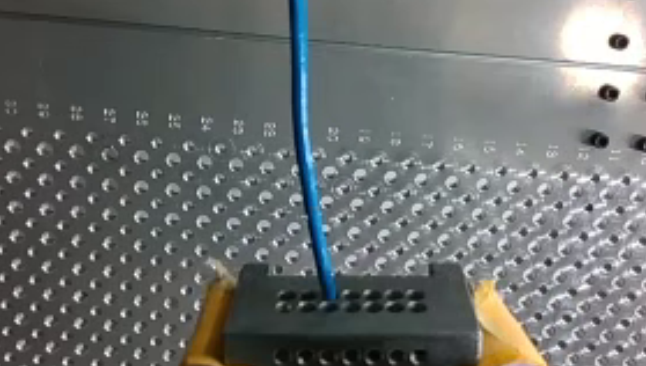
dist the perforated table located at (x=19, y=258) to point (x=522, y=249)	0.333 meters
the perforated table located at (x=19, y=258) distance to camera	0.467 meters
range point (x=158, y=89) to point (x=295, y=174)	0.100 meters
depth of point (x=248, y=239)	0.464 meters
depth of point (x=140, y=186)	0.454 meters
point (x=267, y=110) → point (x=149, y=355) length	0.193 meters
